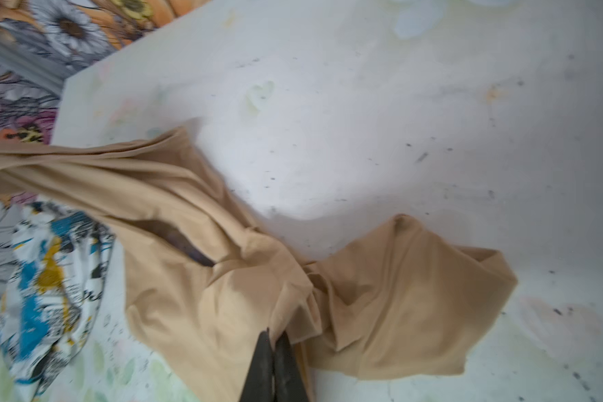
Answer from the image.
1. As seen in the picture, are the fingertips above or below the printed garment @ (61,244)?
below
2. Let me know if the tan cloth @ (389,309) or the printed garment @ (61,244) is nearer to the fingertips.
the tan cloth
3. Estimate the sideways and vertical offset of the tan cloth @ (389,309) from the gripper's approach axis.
3.0 inches to the right and 1.2 inches down
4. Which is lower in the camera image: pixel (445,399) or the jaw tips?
pixel (445,399)
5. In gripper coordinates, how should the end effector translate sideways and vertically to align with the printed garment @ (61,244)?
12.6 inches to the left and 4.4 inches down
